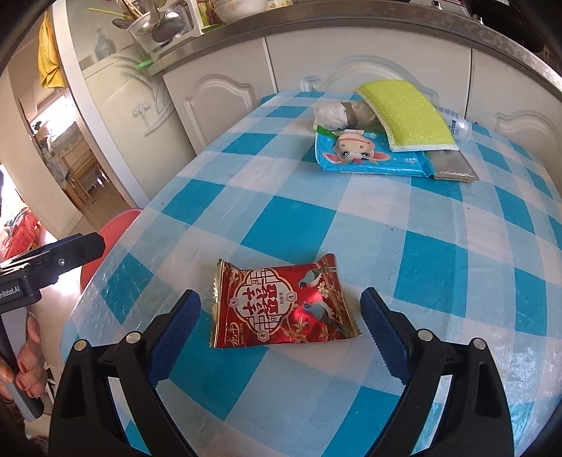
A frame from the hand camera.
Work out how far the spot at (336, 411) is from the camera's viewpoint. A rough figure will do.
Roughly 0.08 m
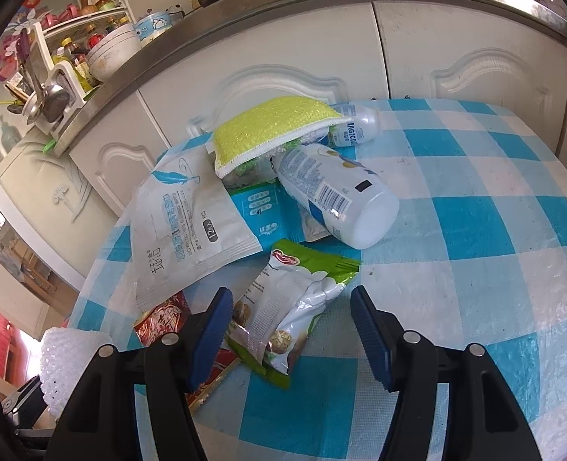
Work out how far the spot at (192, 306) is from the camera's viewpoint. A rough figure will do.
Roughly 0.15 m
